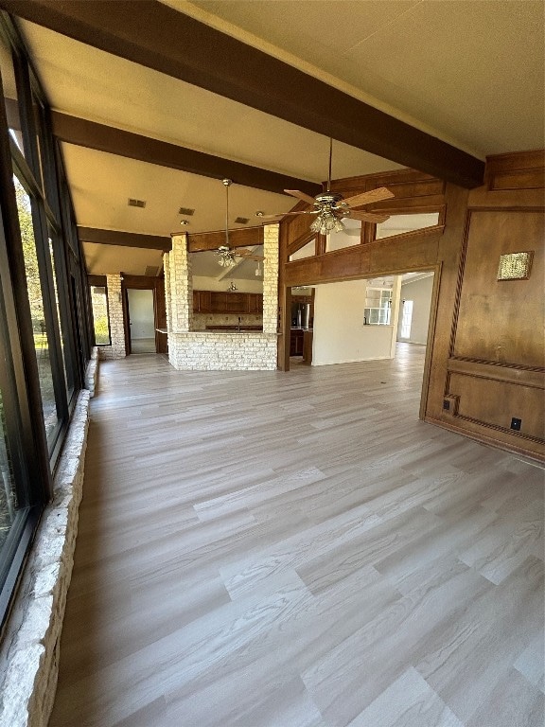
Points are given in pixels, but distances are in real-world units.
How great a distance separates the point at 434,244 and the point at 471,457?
2.47 meters

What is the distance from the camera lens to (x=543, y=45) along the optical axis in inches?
67.1

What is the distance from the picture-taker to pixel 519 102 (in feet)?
7.18

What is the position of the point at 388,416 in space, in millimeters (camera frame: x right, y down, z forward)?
(1583, 717, 4098)

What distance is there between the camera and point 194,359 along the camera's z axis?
7.07m

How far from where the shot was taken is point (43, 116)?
303 centimetres

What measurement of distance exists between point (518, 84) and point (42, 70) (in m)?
3.65

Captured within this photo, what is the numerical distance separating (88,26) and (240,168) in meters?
2.87

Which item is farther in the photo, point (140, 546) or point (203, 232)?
point (203, 232)

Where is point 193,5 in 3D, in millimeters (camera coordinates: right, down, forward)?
(-441, -1998, 1674)

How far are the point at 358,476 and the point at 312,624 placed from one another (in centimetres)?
134

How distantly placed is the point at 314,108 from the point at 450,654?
3165mm

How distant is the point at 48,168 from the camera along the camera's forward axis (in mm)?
3064

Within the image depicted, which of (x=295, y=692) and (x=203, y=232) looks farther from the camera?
(x=203, y=232)

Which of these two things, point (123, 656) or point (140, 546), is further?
point (140, 546)

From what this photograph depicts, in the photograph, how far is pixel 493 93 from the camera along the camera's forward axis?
210cm

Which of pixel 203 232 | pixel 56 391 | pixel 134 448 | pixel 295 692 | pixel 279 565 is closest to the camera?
pixel 295 692

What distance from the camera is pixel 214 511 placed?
2.11 m

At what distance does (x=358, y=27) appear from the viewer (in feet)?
5.64

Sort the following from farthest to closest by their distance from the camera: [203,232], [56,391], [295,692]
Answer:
1. [203,232]
2. [56,391]
3. [295,692]

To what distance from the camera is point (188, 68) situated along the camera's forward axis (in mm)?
1754

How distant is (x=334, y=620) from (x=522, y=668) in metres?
0.75

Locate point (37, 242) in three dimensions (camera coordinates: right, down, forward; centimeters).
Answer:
(-184, -95, 235)
